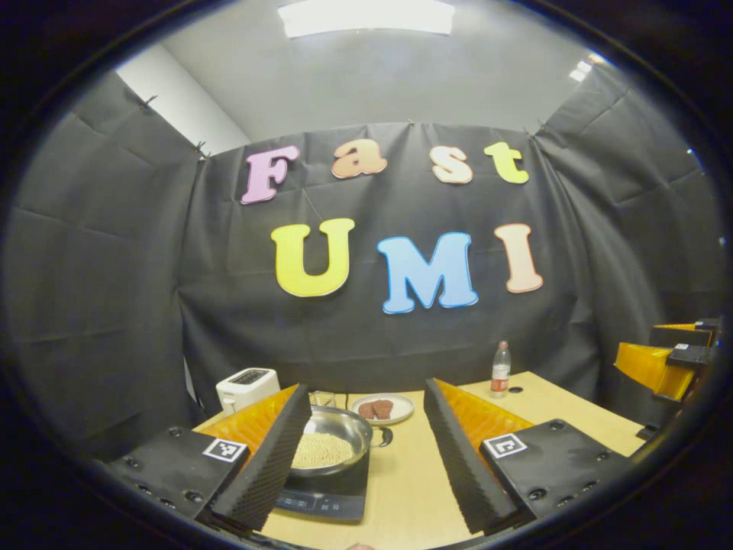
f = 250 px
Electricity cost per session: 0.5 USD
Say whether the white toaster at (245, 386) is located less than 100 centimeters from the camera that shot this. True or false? true
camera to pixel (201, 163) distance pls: 113.7 centimeters
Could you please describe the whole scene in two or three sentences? A fisheye view shows a light wooden table with cooking items on it, including a metal pan on a black cooktop, a white toaster, a plate of reddish-brown food and a bottle. Black fabric hangs around the workspace, decorated with large colourful letters. Black and orange gripper fingers reach in from the bottom of the view.
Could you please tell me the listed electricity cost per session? 0.5 USD
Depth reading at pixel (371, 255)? 95.7 centimeters
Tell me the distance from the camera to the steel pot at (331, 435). 45.2 centimeters
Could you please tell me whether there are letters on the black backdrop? Yes, there are.
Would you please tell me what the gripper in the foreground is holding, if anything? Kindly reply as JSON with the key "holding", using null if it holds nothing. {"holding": null}
